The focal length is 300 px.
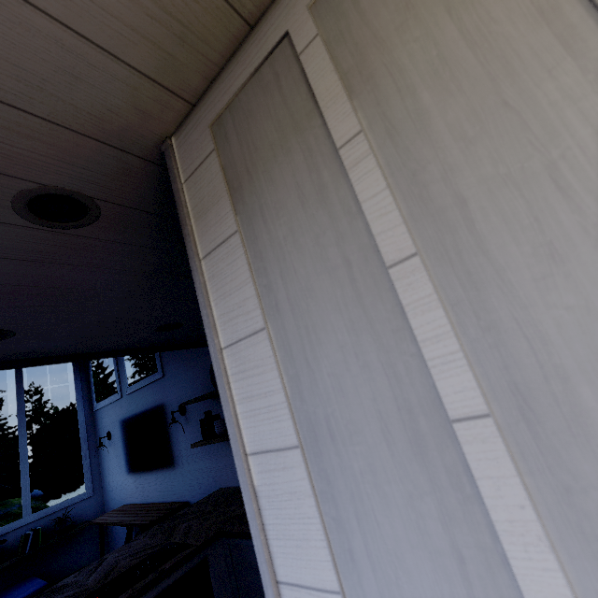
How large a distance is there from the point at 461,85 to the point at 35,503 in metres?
59.7

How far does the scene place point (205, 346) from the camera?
10.8 feet

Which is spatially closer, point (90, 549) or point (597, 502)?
point (597, 502)

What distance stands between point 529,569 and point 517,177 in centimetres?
45

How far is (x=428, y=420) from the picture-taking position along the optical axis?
16.0 inches

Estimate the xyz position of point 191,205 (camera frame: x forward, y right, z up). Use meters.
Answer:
(0.74, -0.27, 0.23)

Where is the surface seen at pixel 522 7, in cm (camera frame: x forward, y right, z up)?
(36, 27, 35)

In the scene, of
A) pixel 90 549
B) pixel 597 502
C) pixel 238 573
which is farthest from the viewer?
pixel 90 549

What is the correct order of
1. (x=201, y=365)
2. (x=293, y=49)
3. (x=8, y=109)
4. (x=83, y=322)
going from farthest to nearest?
(x=201, y=365) > (x=83, y=322) > (x=8, y=109) > (x=293, y=49)

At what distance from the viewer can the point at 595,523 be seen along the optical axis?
1.01 ft

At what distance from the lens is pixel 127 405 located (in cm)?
472

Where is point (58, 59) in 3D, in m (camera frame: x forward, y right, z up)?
(0.58, -0.46, 0.46)

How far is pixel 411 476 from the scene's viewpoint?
0.42m

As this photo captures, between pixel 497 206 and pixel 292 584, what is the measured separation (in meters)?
0.68

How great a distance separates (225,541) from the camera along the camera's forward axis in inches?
85.5

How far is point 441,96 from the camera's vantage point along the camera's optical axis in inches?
16.1

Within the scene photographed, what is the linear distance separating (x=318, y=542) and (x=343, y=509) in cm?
8

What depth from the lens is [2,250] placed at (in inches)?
40.1

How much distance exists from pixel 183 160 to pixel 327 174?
17.9 inches

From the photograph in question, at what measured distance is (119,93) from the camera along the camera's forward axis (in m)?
0.67

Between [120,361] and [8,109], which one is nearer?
[8,109]

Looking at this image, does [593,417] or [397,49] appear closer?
[593,417]

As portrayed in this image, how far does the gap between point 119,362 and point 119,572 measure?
11.5 feet
